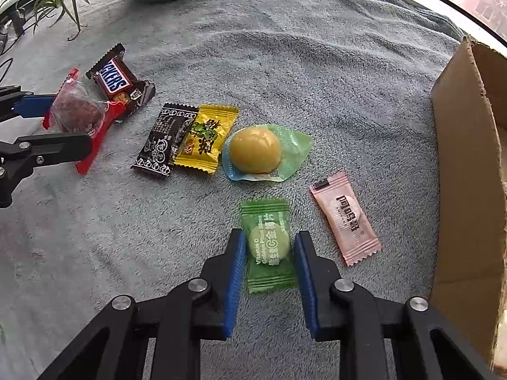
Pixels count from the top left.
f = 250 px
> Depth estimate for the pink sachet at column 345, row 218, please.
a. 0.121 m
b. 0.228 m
a. 0.121 m
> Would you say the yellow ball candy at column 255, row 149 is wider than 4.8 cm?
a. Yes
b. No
b. No
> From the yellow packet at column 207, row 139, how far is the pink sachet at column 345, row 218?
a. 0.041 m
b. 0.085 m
b. 0.085 m
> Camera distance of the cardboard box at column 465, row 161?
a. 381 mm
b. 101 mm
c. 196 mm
b. 101 mm
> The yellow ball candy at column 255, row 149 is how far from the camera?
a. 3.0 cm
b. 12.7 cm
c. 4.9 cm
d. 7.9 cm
b. 12.7 cm
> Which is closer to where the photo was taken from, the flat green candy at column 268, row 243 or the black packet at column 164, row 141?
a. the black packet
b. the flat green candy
b. the flat green candy
